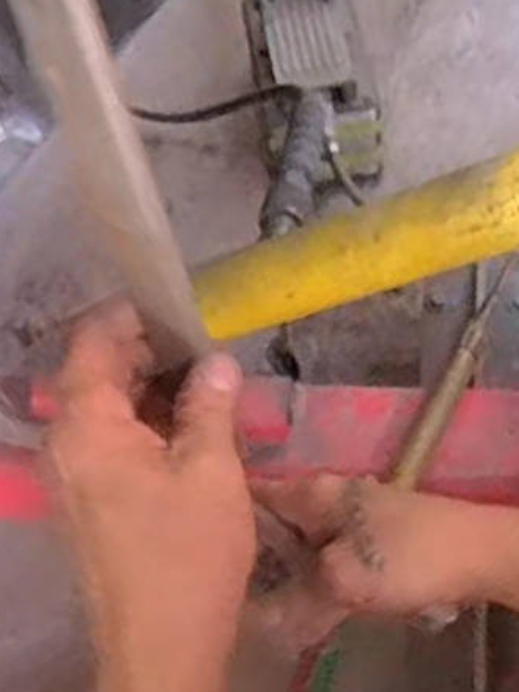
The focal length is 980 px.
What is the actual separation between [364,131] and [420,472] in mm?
515

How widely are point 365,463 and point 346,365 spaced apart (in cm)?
32.5

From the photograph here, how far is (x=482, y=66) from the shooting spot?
51.73 inches

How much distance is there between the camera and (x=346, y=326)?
1086 mm

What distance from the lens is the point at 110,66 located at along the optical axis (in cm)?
31.8

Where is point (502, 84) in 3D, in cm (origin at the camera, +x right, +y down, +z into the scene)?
(31.9, -34.1, 129.2)

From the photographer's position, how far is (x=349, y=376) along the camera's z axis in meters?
1.091

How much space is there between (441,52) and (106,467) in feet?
3.683

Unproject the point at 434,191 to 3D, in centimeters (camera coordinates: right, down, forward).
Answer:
(10.5, -9.2, 58.7)

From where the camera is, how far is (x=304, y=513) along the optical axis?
45.4 cm

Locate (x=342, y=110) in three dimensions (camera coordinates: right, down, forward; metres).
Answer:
(0.096, -0.262, 1.129)

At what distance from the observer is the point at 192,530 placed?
0.340 meters

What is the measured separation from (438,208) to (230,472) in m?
0.287

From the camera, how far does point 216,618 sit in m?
0.334

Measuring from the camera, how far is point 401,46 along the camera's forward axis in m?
1.344

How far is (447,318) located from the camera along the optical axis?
0.950m
